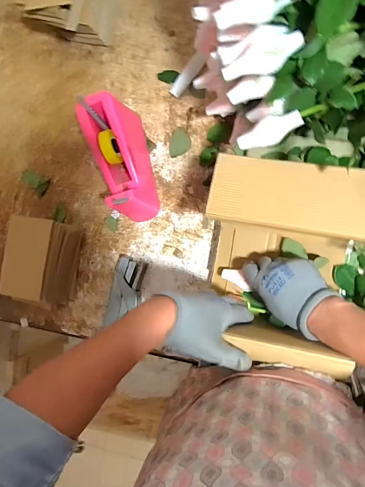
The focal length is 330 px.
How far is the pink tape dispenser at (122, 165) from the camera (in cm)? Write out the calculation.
Edges: (99, 91), (144, 221)
Actual size ~ 23.7 cm
Size in the image = sqrt((144 - 99)**2 + (221 - 91)**2) = 138 px
Depth = focal length * actual size / size in the image = 330 * 23.7 / 138 = 56.7 cm
